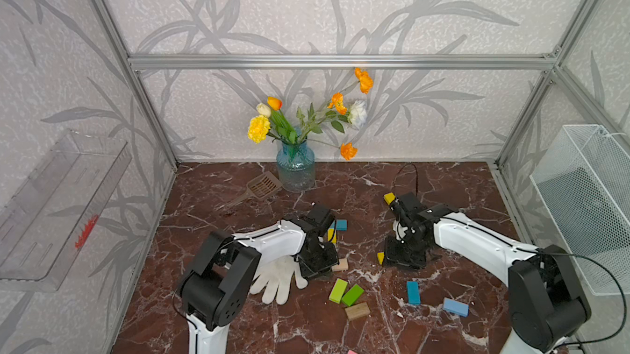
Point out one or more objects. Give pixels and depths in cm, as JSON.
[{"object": "blue glass vase", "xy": [297, 175], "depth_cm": 106.8}, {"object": "dark green block", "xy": [352, 296], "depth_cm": 90.7}, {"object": "lime green block", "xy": [340, 286], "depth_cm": 92.5}, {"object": "dark wood block", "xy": [360, 310], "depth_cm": 88.2}]
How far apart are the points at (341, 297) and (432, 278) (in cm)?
26.0
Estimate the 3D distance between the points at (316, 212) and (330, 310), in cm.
27.5
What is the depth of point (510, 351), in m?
0.585
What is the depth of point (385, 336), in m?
0.854
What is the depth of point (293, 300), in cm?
91.1
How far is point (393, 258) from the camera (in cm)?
81.1
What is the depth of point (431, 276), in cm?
95.5
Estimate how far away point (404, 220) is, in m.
0.764
